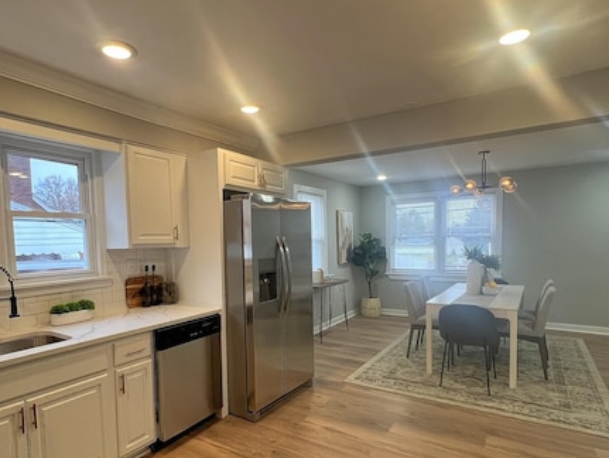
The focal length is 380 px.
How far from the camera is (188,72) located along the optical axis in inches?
97.1

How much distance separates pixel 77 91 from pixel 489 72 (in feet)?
8.91

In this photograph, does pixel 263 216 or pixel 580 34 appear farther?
pixel 263 216

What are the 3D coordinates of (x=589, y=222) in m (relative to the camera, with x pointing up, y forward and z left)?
(0.05, 5.72, -4.07)

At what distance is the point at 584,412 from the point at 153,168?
3981 millimetres

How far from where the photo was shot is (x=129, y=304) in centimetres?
295

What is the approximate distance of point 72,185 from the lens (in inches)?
109

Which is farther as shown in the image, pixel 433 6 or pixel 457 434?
pixel 457 434

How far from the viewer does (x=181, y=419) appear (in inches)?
102

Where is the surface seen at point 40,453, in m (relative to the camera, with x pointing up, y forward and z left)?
(-1.18, 1.78, 1.39)

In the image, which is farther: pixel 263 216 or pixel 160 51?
pixel 263 216

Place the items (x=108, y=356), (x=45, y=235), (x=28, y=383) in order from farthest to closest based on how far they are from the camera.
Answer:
1. (x=45, y=235)
2. (x=108, y=356)
3. (x=28, y=383)

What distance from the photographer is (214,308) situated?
9.73ft

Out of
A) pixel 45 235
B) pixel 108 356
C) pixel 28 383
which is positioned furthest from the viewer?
pixel 45 235

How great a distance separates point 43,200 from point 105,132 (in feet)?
2.12

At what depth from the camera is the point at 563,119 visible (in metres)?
2.79

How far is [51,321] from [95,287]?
17.0 inches

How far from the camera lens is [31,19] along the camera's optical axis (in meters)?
1.82

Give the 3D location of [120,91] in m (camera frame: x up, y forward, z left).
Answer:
(0.96, 2.70, 1.31)

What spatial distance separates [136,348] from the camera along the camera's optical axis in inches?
91.5

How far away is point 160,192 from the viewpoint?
2.98 meters

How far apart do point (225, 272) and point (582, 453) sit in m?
2.82

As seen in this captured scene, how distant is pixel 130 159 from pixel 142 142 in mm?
217
